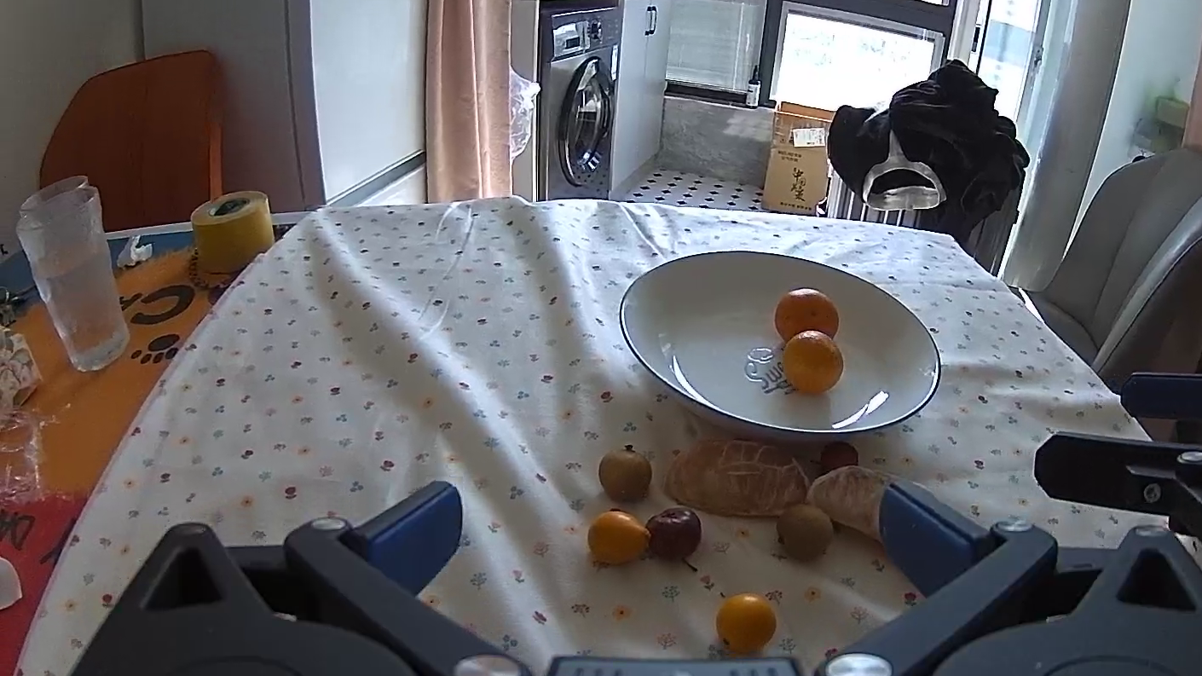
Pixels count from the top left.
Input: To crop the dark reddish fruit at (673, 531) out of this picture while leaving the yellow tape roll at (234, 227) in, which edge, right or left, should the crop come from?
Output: Right.
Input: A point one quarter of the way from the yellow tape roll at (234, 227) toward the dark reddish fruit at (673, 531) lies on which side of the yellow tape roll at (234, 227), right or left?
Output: Right.
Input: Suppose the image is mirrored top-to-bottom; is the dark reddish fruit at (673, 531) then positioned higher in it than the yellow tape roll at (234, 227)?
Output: Yes.
